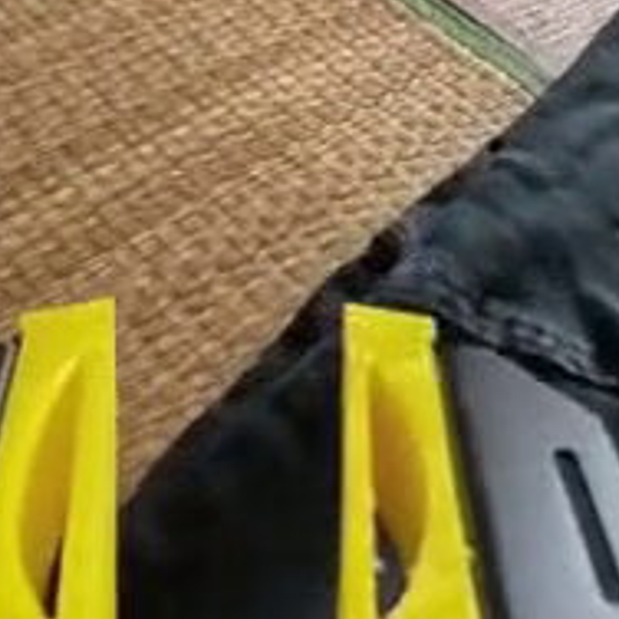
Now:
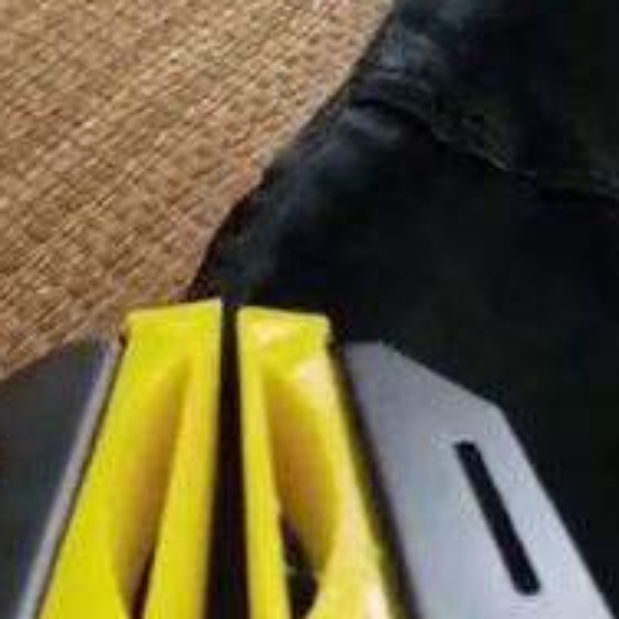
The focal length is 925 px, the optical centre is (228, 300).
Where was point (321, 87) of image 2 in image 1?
[438, 161]
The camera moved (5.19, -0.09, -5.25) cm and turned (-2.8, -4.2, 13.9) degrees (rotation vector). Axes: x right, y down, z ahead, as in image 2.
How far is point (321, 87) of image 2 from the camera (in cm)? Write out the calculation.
Same point in image 1: (438, 161)
Lens distortion: small
With the camera's turn undone = (438, 161) rotated by (2.8, 4.2, -13.9) degrees = (466, 56)
Disparity in x = 466 - 321 = 145 px
Pixels from centre = 466 - 228 = 238 px
Depth = (focal length × move right - pixels from centre × move ahead) / disparity = (925 × 5.19 - 238 × (-5.25)) / 145 = (4800.75 - (-1249.5)) / 145 = 6050.25 / 145 = 41.7 cm
